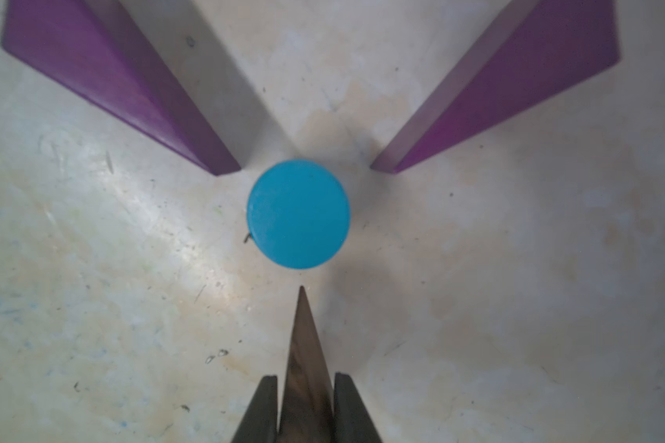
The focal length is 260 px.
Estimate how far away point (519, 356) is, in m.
0.119
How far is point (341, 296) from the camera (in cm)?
11.3
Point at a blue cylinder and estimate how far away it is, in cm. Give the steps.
Pixel: (298, 213)
Edge pixels: (260, 176), (336, 252)
Size in the image = sqrt((336 - 260)^2 + (252 - 176)^2) = 107 px
Actual size ≈ 2.9 cm
Distance from the camera = focal length * actual size / size in the image = 260 * 2.9 / 107 = 7.0 cm
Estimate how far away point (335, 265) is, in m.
0.110
